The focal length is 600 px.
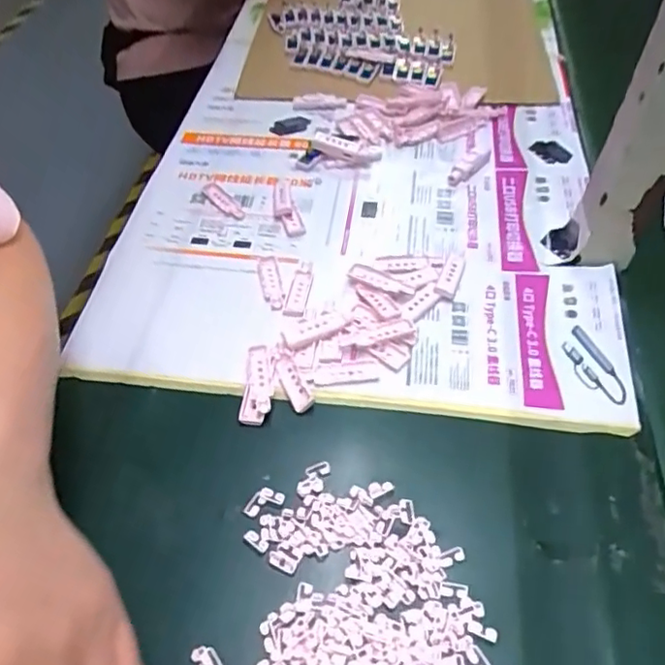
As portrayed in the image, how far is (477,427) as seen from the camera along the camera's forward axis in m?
0.390

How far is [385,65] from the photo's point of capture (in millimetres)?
693

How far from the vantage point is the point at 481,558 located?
1.100 feet

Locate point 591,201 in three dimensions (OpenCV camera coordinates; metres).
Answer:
(0.196, -0.099, 0.456)

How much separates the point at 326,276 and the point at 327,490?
181 mm

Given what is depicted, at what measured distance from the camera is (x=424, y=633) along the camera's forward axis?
1.013 ft

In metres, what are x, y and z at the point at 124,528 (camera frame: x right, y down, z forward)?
(-0.118, 0.112, 0.343)

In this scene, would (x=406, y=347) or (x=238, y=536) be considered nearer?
(x=238, y=536)

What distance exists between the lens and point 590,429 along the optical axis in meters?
0.387

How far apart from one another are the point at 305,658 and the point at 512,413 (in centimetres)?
19.5

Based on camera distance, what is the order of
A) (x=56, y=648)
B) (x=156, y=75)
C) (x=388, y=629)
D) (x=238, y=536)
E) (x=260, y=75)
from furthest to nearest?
(x=156, y=75) > (x=260, y=75) > (x=238, y=536) > (x=388, y=629) > (x=56, y=648)

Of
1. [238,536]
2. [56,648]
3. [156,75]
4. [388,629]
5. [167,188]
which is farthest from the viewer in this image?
[156,75]

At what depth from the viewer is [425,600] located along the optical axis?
32.1cm

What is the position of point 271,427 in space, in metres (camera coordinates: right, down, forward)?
(-0.040, 0.062, 0.395)

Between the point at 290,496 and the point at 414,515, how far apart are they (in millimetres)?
74

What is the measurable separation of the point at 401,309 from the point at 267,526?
0.599 ft

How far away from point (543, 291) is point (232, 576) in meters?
0.304

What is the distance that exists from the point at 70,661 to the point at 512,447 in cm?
26.7

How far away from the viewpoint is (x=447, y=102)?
2.182 ft

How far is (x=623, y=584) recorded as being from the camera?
327 mm

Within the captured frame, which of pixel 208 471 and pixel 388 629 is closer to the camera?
pixel 388 629

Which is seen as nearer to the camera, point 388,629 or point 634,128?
point 388,629

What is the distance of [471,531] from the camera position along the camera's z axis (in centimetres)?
34.4
